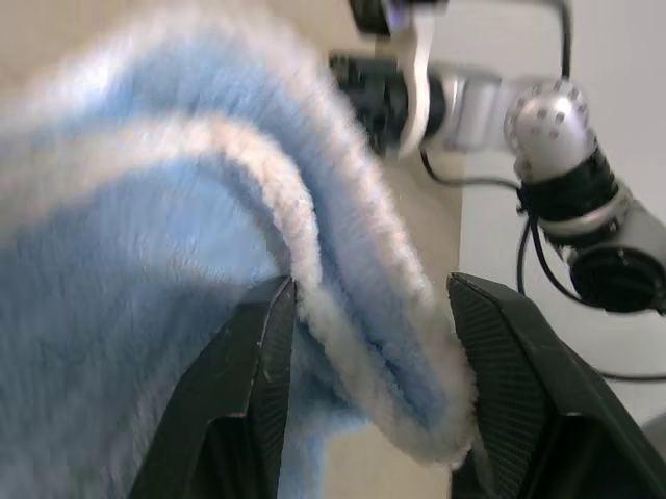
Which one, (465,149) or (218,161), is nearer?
(218,161)

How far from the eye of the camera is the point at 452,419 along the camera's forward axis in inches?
3.32

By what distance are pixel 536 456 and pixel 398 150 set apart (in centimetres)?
23.5

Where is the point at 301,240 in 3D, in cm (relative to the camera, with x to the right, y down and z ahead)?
(-0.7, -0.3, 9.6)

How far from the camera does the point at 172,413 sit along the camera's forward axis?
0.062 meters

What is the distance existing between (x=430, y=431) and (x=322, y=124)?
7.5cm

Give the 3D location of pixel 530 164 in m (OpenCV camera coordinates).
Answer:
(0.141, -0.062, 0.290)

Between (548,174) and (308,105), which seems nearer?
(308,105)

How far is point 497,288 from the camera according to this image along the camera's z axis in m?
0.084

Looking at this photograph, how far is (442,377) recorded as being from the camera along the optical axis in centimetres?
8.5

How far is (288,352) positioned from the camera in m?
0.083

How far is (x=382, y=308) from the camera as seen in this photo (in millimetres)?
94

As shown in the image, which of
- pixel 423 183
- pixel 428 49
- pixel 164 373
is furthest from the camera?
pixel 423 183

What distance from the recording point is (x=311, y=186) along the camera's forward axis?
0.333ft

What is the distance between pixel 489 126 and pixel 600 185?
8.6 centimetres

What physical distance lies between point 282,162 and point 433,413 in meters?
0.066

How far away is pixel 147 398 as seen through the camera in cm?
8.0

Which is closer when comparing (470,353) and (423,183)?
(470,353)

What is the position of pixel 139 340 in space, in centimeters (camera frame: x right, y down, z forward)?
(-4.0, 1.9, 8.5)

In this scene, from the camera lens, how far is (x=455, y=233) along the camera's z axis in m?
0.376

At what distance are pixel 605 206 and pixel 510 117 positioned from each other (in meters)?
0.090

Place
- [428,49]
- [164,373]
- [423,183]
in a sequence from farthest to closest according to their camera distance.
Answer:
[423,183], [428,49], [164,373]

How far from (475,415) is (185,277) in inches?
2.66
